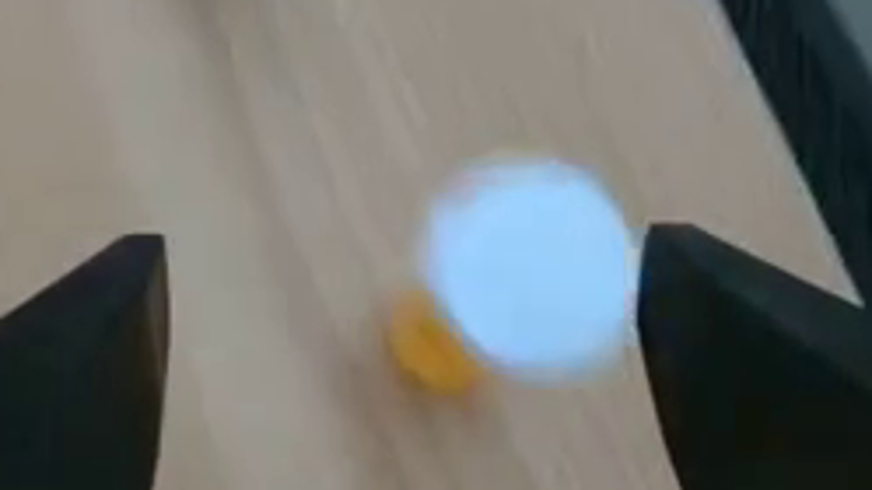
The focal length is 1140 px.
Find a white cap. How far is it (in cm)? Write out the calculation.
Pixel: (534, 243)
Edge pixels: (528, 162), (528, 376)
Size in pixels = 376 − 162 = 214 px
True size ≈ 2.6 cm
Distance from the camera = focal length × true size / size in pixels = 1140 × 2.6 / 214 = 13.9 cm
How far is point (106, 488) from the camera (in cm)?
8.3
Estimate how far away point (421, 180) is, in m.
0.21
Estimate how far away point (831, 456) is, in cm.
7.3
